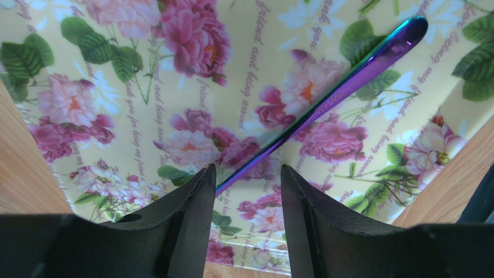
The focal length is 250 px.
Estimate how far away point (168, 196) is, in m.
0.096
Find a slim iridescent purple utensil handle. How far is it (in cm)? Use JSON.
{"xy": [350, 77], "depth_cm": 11.0}
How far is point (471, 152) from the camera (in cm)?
13.7
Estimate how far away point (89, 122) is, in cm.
14.4
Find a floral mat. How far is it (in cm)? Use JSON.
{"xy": [144, 104], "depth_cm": 13.0}
